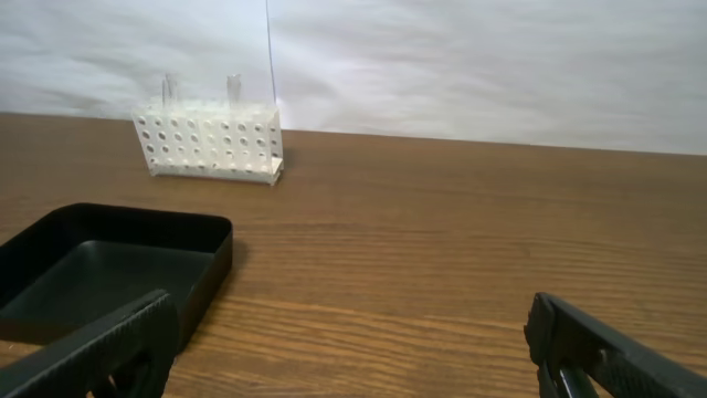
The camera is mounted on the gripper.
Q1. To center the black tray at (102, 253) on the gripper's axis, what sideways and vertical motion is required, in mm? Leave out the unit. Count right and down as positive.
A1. -252, 140

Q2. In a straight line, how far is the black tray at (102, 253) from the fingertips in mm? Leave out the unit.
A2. 358

